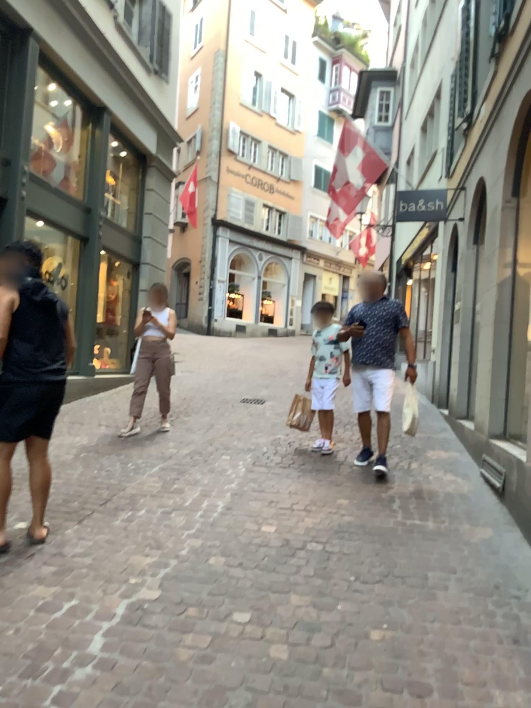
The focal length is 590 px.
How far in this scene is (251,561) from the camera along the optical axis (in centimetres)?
302

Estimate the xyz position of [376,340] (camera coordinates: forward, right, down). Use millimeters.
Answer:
(4898, 934, -51)

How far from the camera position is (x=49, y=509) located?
3627mm

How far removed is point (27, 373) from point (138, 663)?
159 centimetres

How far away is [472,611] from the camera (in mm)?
2598

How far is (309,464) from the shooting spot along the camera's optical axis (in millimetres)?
4828

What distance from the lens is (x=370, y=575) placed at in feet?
9.54

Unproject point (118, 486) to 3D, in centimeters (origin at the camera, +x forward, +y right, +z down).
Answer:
(406, -101, 97)

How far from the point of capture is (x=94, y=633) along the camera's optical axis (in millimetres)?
2307

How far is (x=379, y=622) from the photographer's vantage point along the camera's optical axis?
2.46 m

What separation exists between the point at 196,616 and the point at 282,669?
0.48 meters

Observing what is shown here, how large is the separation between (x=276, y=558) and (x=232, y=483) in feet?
3.98

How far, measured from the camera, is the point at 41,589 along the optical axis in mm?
2645

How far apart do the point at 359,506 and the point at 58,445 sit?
2.62m

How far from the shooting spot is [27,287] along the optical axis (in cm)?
313

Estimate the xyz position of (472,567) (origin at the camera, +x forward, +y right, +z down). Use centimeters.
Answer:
(305, 108, 115)

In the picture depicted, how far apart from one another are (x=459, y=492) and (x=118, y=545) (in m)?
2.45
